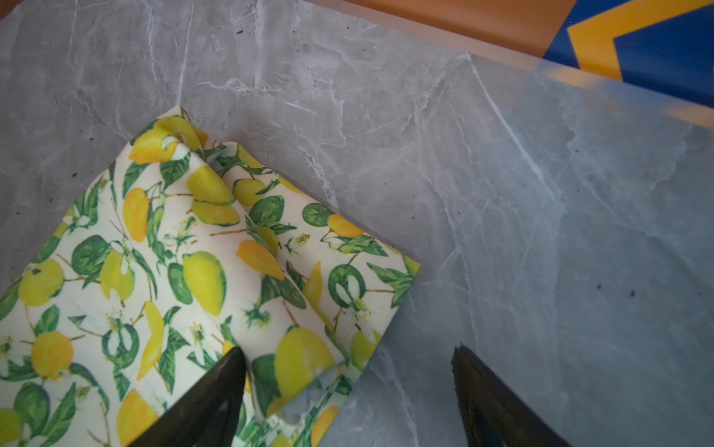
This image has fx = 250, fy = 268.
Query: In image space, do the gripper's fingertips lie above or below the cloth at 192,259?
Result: below
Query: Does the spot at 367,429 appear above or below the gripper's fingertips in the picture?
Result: below
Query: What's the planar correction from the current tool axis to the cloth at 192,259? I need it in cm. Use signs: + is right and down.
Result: -6.5, -2.8
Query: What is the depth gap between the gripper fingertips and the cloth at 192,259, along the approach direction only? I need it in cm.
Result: 2.1
